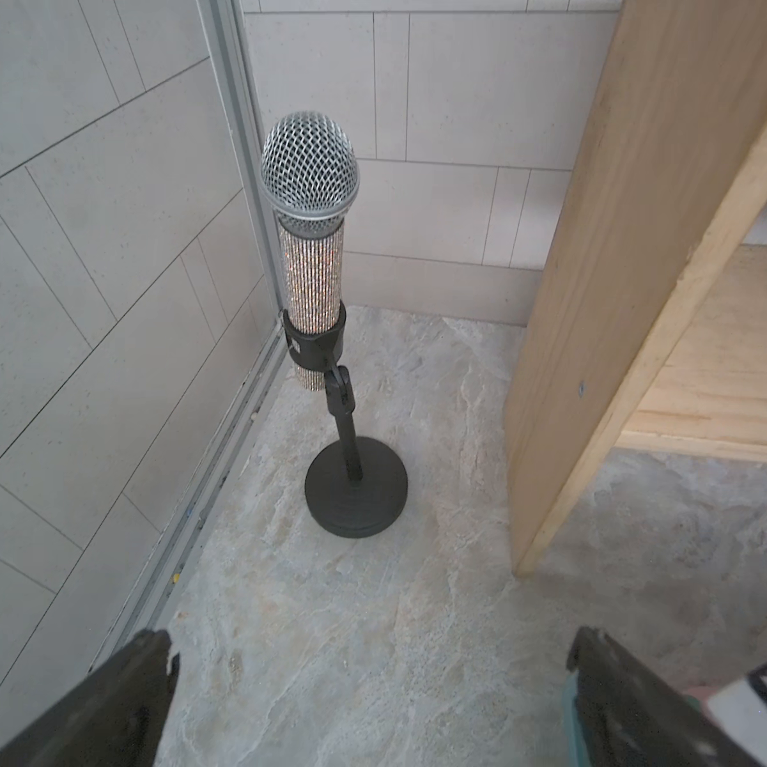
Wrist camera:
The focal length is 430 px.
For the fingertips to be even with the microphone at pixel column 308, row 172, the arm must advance 7.3 in.
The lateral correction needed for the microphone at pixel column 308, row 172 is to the left.
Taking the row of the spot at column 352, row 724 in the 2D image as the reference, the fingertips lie above it.
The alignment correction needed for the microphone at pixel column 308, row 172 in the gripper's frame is 1.3 in to the left and 3.4 in up.
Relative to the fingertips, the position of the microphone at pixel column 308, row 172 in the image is higher.
